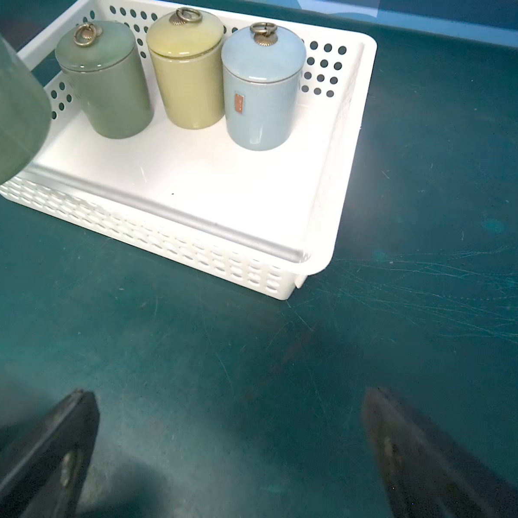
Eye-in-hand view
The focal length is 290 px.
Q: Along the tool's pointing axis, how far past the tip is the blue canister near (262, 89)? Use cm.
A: Around 23.7 cm.
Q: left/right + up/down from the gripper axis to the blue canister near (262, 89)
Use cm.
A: Right 3.2 cm, then up 8.9 cm.
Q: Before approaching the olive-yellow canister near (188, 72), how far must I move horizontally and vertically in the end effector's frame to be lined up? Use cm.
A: Left 4.0 cm, then up 10.4 cm.
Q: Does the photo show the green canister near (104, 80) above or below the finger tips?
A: Above.
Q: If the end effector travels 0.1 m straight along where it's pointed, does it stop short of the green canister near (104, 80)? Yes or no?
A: Yes.
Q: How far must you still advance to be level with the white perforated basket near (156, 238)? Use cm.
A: Around 16.1 cm.
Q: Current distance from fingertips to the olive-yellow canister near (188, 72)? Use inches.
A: Around 11.5 in.
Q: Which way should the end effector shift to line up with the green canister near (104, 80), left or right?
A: Left.
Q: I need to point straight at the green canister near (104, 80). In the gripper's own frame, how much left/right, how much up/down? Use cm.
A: Left 12.3 cm, then up 9.7 cm.
